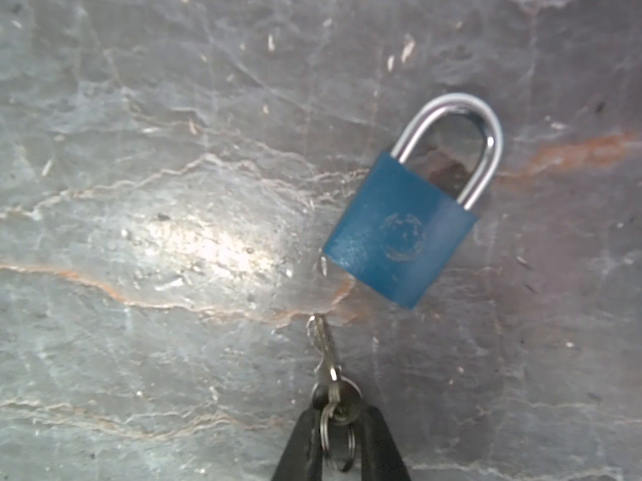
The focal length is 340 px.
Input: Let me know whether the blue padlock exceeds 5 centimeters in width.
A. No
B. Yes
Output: A.
